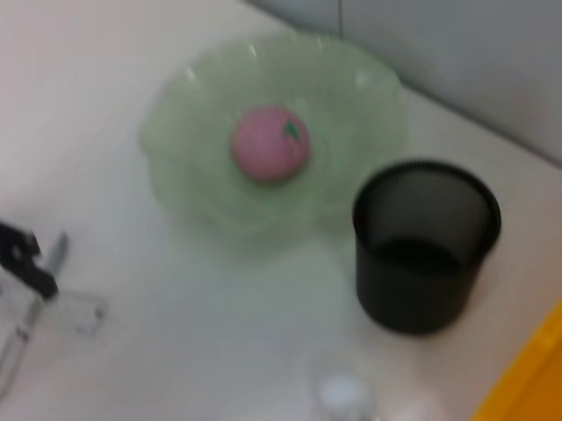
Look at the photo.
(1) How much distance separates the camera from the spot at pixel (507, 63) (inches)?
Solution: 16.3 in
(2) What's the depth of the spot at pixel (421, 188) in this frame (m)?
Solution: 0.338 m
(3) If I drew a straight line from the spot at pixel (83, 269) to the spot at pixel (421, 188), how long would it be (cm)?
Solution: 27.6 cm
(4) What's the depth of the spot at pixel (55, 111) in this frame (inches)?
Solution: 21.6 in
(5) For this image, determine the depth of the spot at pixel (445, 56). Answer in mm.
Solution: 457 mm
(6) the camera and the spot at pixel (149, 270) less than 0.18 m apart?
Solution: Nope
